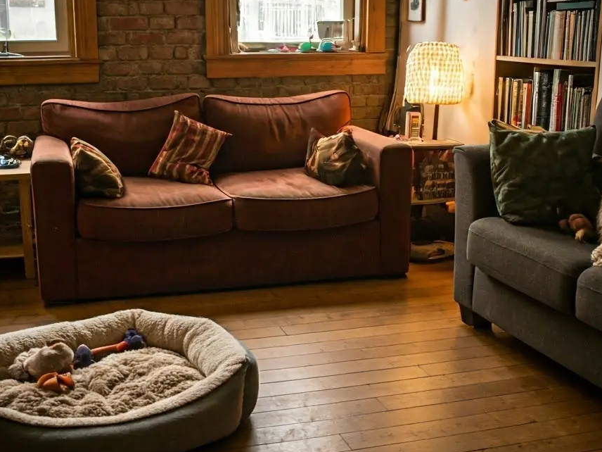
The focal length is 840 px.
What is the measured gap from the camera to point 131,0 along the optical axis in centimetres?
474

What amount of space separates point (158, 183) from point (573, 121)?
1.99 meters

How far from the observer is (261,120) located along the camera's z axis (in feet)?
15.0

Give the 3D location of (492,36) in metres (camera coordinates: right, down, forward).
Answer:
(1.01, -1.00, 4.42)

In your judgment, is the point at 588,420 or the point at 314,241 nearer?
the point at 588,420

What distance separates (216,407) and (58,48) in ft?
9.85

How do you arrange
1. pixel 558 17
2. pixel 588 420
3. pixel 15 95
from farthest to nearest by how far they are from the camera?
pixel 15 95 → pixel 558 17 → pixel 588 420

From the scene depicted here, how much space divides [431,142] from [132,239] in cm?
179

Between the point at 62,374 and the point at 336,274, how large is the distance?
1709 millimetres

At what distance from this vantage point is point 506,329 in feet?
10.8

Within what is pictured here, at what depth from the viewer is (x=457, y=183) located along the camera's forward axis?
3.52 meters

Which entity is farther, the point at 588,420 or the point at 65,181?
the point at 65,181

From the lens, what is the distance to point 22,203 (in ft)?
13.5

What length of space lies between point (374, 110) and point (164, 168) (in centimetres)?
168

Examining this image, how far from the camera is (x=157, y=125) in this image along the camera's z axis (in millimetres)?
4390

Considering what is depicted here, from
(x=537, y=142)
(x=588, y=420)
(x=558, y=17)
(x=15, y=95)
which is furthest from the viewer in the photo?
(x=15, y=95)

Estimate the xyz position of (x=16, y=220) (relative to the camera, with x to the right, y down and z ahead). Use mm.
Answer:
(-1624, -34, 4790)

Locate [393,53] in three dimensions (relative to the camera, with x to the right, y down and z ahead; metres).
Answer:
(0.59, -1.10, 5.39)

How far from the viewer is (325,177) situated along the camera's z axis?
417 centimetres

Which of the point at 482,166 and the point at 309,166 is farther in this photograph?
the point at 309,166

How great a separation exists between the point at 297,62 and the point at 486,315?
2.31 metres

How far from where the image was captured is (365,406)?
2814 mm

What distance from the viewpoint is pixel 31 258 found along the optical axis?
164 inches
